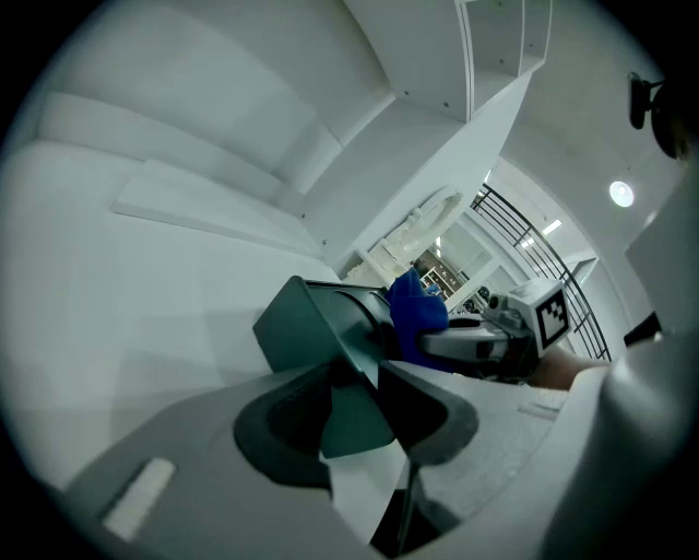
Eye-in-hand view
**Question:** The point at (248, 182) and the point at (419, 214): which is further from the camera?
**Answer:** the point at (419, 214)

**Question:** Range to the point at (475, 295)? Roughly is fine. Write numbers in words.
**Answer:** two thousand nine hundred twenty-three millimetres

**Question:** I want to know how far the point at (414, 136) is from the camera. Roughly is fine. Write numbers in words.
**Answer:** three hundred fourteen millimetres

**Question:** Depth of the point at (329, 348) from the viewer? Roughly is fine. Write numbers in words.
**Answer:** one hundred six millimetres

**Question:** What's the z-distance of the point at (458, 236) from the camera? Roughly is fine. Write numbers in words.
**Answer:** three thousand two hundred thirty millimetres

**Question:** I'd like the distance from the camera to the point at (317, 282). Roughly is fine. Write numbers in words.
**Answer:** one hundred fifty-eight millimetres

